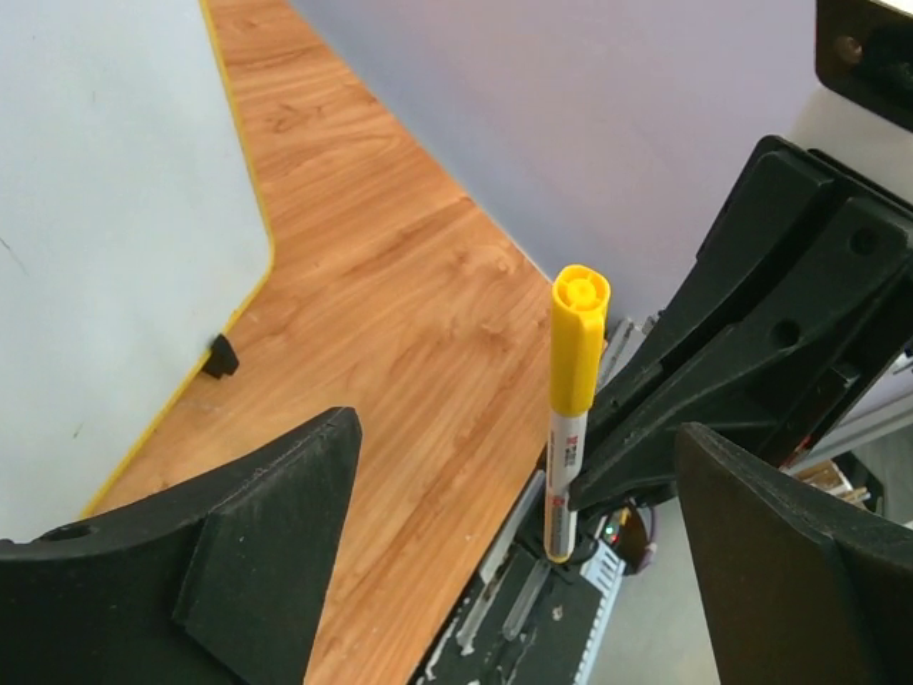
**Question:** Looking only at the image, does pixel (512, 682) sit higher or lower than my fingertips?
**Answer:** Lower

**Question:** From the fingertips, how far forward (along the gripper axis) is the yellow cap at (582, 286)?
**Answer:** About 1.1 cm

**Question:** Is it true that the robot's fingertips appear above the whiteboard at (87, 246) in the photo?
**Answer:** No

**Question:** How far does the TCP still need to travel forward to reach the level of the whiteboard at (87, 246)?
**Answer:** About 15.1 cm

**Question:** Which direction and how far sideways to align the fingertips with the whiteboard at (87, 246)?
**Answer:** 21.8 cm left

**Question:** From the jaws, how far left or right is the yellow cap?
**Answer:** 1.4 cm right

